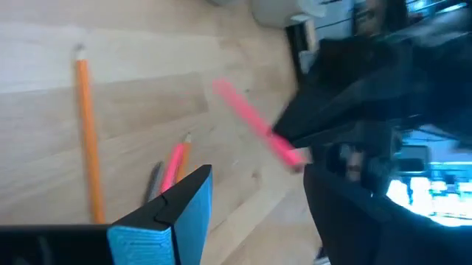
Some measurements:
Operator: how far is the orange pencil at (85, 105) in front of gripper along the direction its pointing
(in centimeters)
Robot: About 9.1 centimeters.
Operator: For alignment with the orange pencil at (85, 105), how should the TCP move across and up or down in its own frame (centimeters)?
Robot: 13.4 centimeters to the left / 1.2 centimeters up.
